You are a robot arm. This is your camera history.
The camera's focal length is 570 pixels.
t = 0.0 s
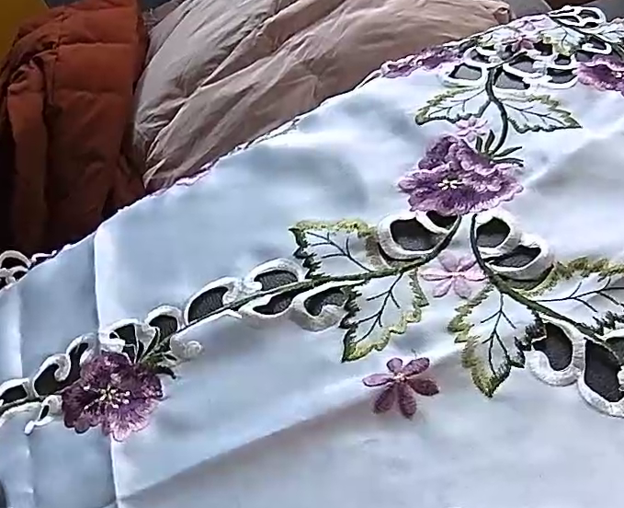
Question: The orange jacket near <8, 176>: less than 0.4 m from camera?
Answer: no

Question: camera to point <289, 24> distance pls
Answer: about 0.483 m

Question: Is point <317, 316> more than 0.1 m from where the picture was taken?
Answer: yes

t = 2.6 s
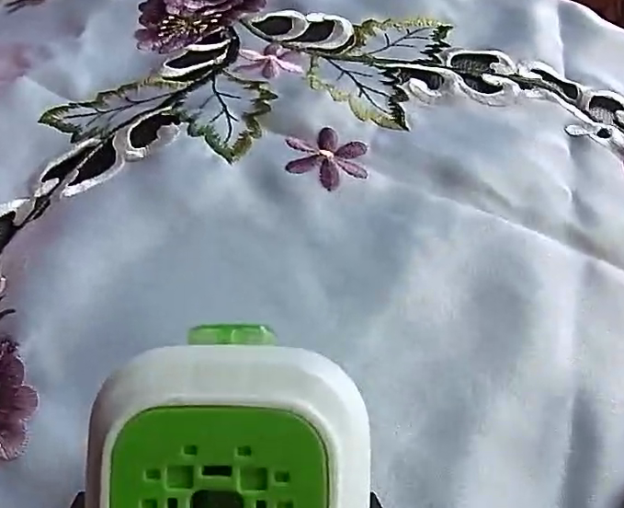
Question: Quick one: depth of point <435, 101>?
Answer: about 0.212 m

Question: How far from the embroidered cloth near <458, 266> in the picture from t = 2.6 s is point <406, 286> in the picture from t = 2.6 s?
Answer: about 0.019 m

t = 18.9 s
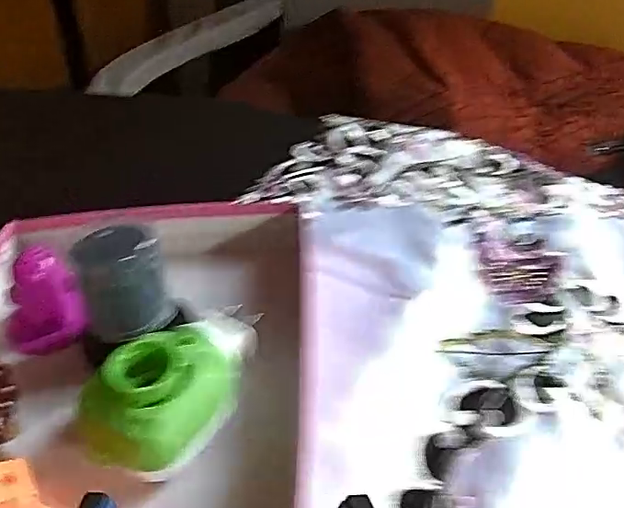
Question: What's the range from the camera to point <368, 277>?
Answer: about 0.313 m

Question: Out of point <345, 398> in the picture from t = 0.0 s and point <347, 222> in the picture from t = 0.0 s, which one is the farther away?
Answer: point <347, 222> in the picture from t = 0.0 s

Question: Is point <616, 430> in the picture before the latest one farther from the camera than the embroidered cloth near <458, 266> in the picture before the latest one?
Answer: no

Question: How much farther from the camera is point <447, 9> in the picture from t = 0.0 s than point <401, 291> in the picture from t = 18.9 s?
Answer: 0.152 m

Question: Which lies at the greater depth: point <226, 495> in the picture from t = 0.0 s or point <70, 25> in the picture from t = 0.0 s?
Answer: point <70, 25> in the picture from t = 0.0 s

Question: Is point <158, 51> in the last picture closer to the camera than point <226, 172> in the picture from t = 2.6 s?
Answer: no

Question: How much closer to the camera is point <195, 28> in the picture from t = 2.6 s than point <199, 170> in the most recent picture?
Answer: 0.175 m

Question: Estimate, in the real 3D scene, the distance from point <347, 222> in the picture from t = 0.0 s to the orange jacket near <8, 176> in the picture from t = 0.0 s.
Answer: about 0.423 m

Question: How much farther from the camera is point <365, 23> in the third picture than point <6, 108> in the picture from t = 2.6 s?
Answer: 0.565 m

